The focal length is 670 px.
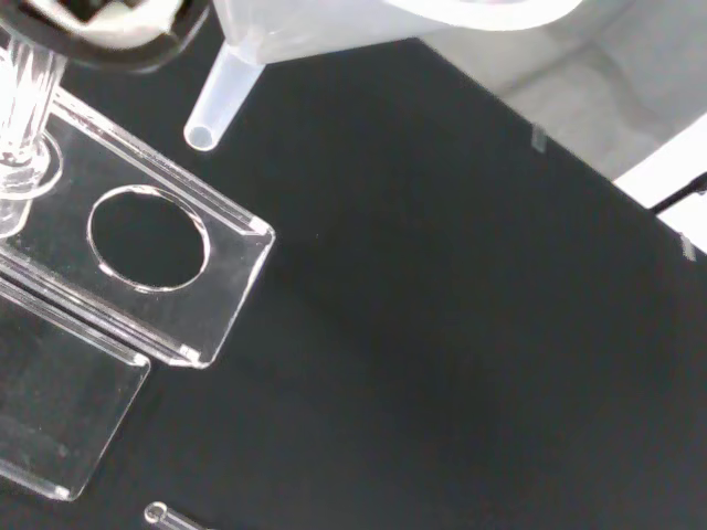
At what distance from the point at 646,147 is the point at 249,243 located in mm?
969

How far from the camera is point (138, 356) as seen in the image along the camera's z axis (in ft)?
1.412

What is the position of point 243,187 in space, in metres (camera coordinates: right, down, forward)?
(-0.091, -0.064, 0.545)

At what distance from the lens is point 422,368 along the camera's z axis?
1.840 feet

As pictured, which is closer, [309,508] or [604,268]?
[309,508]

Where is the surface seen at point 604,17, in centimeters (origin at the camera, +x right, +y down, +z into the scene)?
(39.1, -39.4, 107.6)

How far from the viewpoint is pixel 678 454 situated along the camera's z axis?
2.307 ft

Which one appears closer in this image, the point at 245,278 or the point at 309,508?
the point at 309,508

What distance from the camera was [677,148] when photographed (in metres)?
1.217

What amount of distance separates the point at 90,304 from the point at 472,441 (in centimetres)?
31.5

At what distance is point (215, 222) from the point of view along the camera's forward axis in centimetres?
50.9

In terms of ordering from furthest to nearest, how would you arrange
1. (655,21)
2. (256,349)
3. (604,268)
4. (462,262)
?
1. (655,21)
2. (604,268)
3. (462,262)
4. (256,349)

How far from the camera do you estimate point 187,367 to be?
445 mm

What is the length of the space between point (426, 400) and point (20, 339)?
30.1 centimetres

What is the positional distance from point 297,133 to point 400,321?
0.195 metres

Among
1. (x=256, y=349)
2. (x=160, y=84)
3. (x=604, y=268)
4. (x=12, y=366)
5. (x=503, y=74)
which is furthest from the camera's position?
(x=503, y=74)

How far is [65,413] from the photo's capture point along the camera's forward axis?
39.1 cm

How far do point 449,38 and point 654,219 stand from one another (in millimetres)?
477

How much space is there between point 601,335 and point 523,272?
4.52 inches

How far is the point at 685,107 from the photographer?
1.162 meters

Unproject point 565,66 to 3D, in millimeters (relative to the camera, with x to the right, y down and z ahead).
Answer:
(355, -341, 1160)

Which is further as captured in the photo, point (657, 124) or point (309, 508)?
point (657, 124)

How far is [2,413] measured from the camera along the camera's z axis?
373 mm
